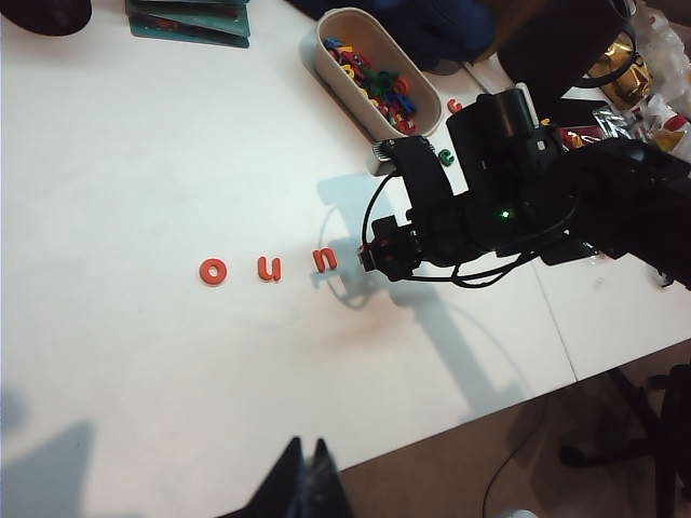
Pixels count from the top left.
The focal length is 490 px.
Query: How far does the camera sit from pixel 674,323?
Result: 0.797 m
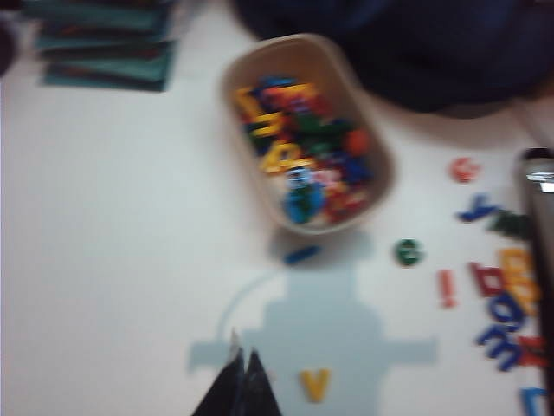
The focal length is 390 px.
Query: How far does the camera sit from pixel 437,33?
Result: 0.320 m
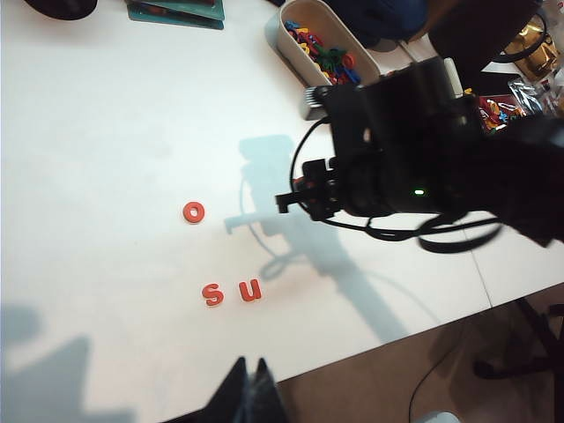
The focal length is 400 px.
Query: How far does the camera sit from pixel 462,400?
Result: 1.366 m
